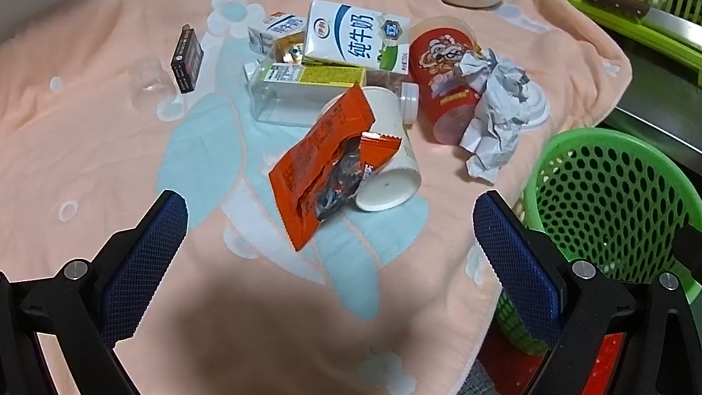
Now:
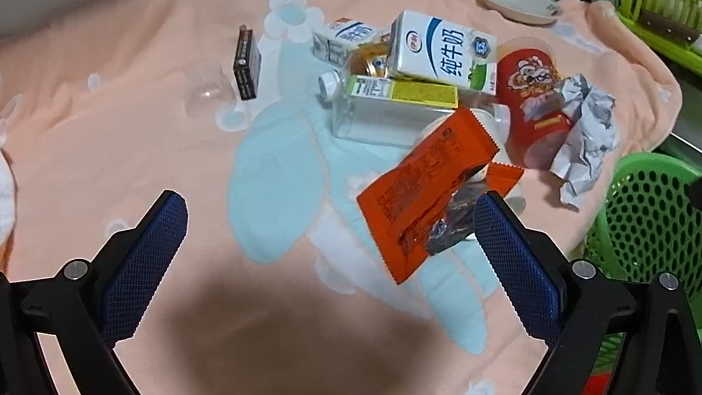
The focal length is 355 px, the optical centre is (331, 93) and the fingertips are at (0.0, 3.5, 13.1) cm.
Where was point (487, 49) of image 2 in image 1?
[399, 30]
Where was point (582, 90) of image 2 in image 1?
[490, 64]
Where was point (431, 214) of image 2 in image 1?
[318, 183]
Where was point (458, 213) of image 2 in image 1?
[345, 183]
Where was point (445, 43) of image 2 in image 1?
[353, 28]
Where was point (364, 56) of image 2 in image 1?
[283, 45]
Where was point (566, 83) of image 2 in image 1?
[465, 57]
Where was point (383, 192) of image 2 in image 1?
[287, 166]
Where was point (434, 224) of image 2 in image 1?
[319, 192]
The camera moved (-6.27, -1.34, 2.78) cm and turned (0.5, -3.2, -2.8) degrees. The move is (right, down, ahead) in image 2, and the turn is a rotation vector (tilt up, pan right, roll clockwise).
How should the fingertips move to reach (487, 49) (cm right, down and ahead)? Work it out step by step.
Same point in image 1: (399, 30)
Lens distortion: too large to triangulate
Depth ≈ 32.8 cm
Right of the camera ≈ 15.6 cm
Down from the camera ≈ -4.5 cm
Offset = (right, down, depth) − fingertips = (15.6, -4.5, 32.8) − (0.0, 3.5, 13.1) = (15.6, -8.0, 19.7) cm
If I closed now, would that point be between the fingertips? no
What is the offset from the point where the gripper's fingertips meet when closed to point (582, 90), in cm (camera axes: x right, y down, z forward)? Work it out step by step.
Same point in image 1: (490, 64)
Lens distortion: too large to triangulate
Depth ≈ 25.4 cm
Right of the camera ≈ 22.1 cm
Down from the camera ≈ -0.2 cm
Offset = (right, down, depth) − fingertips = (22.1, -0.2, 25.4) − (0.0, 3.5, 13.1) = (22.1, -3.7, 12.3) cm
If I closed now, would that point be between the fingertips? no
